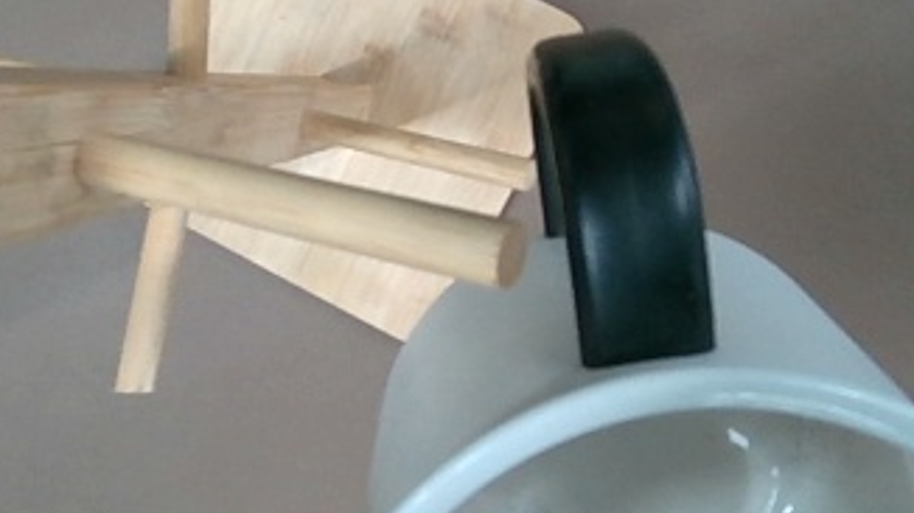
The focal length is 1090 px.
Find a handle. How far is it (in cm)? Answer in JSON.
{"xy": [618, 197], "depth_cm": 12.4}
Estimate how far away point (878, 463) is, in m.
0.18
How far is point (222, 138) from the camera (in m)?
0.27
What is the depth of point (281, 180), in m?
0.17
